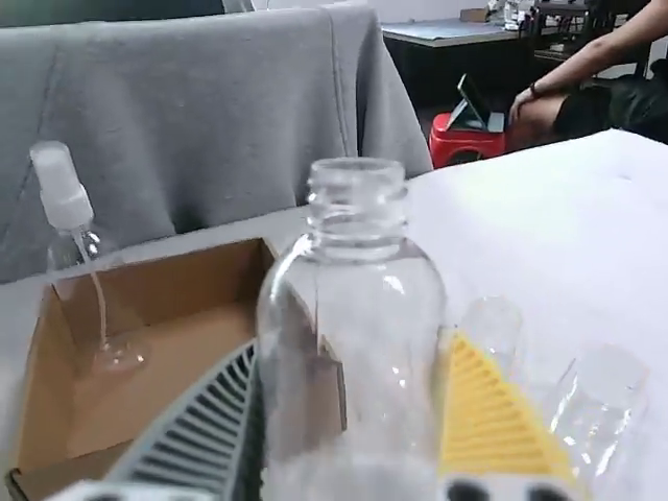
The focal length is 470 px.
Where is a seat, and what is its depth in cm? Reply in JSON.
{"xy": [209, 114], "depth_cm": 40.6}
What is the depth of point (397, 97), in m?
0.492
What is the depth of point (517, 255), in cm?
41.4
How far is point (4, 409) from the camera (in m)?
0.298
